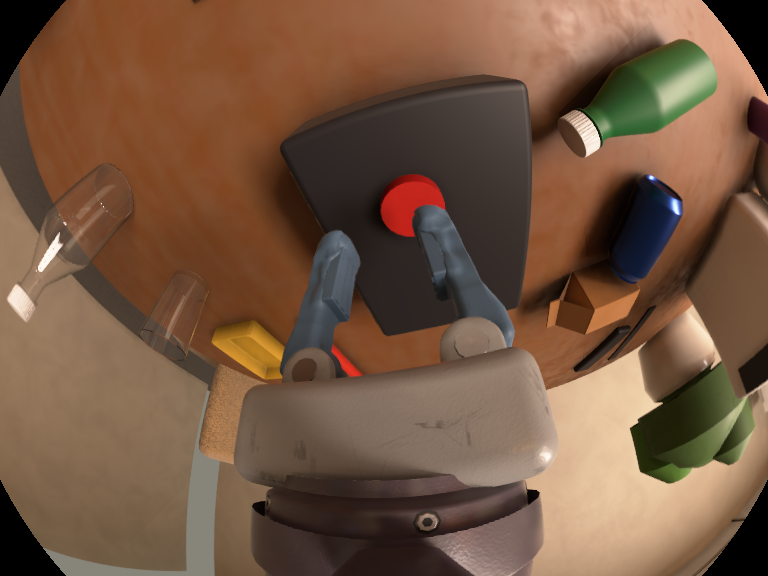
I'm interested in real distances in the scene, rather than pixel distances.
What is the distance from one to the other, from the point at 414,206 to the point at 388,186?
1.8 centimetres

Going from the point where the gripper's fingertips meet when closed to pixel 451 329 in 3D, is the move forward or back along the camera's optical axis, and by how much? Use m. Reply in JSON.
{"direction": "back", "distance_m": 0.052}

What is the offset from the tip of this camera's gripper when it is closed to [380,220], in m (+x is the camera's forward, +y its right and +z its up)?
(0.034, -0.002, 0.018)

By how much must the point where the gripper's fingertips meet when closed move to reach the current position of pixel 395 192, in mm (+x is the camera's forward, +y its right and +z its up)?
(9, 6, 27)

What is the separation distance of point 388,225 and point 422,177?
0.111 ft

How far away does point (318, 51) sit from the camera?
0.380ft

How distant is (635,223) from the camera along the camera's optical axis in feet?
0.565

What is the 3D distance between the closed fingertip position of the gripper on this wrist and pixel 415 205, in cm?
3.1

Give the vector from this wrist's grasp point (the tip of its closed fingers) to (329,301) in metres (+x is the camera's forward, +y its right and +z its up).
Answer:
(-0.026, -0.020, -0.029)

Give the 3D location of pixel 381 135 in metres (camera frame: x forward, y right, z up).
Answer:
(0.115, -0.001, 0.077)

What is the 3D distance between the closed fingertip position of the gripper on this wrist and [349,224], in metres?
0.044

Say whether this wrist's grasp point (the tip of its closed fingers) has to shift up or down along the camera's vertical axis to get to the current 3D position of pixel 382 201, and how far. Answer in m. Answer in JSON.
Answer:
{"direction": "up", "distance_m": 0.023}

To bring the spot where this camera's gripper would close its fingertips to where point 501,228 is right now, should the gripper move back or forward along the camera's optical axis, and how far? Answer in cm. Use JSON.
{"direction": "forward", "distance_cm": 3.8}

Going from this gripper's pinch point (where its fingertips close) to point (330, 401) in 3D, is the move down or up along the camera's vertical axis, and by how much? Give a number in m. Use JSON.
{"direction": "down", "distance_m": 0.047}

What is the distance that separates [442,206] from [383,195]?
0.033m

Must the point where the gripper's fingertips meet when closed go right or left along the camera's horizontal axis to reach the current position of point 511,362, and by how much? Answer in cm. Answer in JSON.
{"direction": "right", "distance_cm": 2.4}

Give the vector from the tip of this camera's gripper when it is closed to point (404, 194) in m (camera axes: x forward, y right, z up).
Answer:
(0.010, 0.011, 0.026)

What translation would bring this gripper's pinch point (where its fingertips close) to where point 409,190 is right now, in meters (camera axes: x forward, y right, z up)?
(0.008, 0.013, 0.028)

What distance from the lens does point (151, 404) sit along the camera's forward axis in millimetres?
1841

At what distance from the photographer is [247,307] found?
310mm
